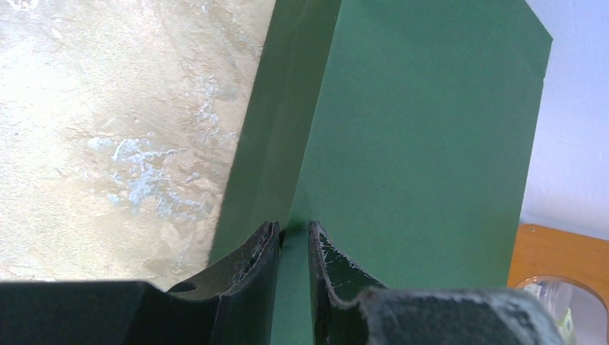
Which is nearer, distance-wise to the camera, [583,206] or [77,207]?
[77,207]

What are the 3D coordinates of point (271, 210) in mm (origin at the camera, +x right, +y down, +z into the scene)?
(-19, 18, 158)

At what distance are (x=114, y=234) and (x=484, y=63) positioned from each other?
273 mm

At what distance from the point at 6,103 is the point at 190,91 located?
87 millimetres

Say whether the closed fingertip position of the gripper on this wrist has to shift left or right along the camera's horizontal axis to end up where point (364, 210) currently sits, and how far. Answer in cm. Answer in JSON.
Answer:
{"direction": "right", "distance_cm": 3.8}

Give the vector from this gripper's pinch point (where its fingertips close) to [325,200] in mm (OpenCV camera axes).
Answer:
(16, -12, 9)

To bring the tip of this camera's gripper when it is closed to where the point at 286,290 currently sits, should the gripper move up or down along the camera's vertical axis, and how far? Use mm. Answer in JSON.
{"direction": "down", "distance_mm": 29}

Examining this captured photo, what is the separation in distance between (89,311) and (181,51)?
18.9 centimetres

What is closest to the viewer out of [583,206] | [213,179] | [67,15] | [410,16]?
[67,15]

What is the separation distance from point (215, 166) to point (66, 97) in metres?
0.088

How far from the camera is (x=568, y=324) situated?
1.455ft

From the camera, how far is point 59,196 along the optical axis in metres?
0.164

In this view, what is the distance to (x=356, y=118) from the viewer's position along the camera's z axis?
0.168 m

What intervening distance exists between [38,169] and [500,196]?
301mm

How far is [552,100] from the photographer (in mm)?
349

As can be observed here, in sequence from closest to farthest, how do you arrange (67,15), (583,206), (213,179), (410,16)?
1. (67,15)
2. (410,16)
3. (213,179)
4. (583,206)

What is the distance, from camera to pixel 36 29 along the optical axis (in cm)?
15.1

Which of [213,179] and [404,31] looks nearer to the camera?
[404,31]

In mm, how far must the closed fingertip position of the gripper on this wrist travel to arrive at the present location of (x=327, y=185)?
27

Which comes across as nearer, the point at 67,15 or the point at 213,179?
the point at 67,15

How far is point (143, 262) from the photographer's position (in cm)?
19.1

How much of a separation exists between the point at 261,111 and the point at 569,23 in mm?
316

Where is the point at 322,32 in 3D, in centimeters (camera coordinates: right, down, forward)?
(0.7, -7.5, 16.1)

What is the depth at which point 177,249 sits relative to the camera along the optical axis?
202mm

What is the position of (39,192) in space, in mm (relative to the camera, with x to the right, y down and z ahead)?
(-141, 9, 160)

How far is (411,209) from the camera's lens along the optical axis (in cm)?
18.9

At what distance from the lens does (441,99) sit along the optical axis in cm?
20.1
